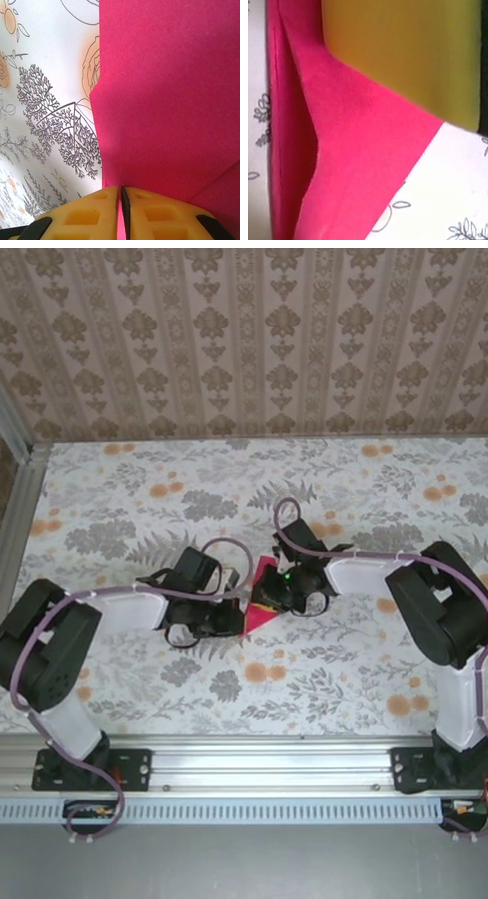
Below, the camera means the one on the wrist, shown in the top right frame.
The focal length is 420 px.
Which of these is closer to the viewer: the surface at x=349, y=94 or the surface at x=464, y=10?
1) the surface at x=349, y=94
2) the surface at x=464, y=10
2)
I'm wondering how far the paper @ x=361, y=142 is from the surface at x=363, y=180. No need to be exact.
10 millimeters.
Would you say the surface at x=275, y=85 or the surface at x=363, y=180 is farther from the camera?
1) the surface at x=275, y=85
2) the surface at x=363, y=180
2)
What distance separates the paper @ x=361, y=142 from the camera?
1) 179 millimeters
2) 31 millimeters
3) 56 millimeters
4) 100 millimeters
4)
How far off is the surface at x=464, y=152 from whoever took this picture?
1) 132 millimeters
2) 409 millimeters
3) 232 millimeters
1)
